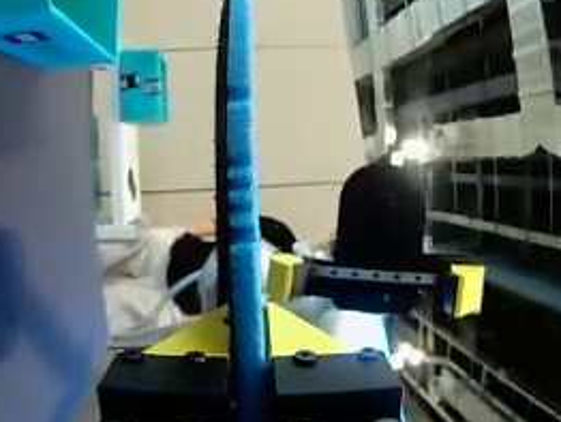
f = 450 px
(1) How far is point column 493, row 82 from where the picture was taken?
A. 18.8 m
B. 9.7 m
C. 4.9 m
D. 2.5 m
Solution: C. 4.9 m
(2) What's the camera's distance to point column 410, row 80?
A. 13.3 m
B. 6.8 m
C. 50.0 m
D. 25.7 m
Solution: B. 6.8 m
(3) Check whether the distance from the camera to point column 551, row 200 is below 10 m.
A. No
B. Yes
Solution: B. Yes
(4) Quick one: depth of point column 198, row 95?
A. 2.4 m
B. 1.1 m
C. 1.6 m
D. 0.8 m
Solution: A. 2.4 m
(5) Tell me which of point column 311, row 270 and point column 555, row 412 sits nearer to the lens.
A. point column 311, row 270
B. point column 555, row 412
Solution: A. point column 311, row 270
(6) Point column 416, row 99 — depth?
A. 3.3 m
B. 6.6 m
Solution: B. 6.6 m
